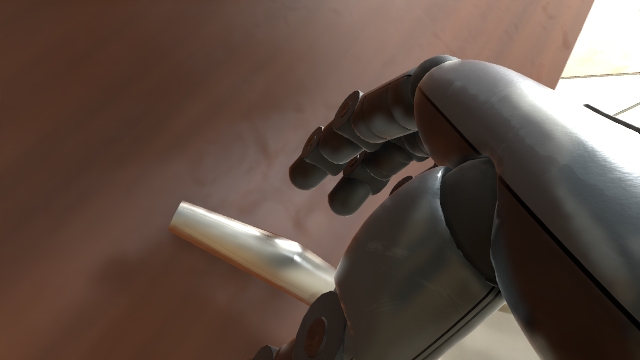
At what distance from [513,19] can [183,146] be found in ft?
1.071

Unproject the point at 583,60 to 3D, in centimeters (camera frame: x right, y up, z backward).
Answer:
(47.4, 21.5, -84.3)

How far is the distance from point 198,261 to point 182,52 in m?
0.117

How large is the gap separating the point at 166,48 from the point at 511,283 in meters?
0.238

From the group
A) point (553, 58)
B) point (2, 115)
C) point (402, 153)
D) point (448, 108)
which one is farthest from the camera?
point (553, 58)

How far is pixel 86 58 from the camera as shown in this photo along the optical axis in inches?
9.40

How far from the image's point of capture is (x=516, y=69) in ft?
1.336

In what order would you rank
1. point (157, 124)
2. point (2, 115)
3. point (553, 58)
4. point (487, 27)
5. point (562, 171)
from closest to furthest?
1. point (562, 171)
2. point (2, 115)
3. point (157, 124)
4. point (487, 27)
5. point (553, 58)

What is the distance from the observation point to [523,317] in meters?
0.070

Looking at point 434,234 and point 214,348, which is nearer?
point 434,234

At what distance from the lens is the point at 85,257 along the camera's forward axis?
21.7cm

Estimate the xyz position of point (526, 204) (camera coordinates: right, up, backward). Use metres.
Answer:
(0.032, -0.004, -0.072)

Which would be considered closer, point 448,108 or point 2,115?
point 448,108

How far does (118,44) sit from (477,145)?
8.60 inches

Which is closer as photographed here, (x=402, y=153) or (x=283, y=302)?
(x=402, y=153)

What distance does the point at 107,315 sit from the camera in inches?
8.51

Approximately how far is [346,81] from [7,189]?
20.2 cm

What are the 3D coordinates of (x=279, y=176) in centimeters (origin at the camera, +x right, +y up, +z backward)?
(-2.4, 0.2, -27.5)

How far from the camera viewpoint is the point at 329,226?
0.927ft

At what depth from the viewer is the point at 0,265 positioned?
20.2cm

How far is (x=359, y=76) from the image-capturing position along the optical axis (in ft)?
1.054

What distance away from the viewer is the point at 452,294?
8.5 cm
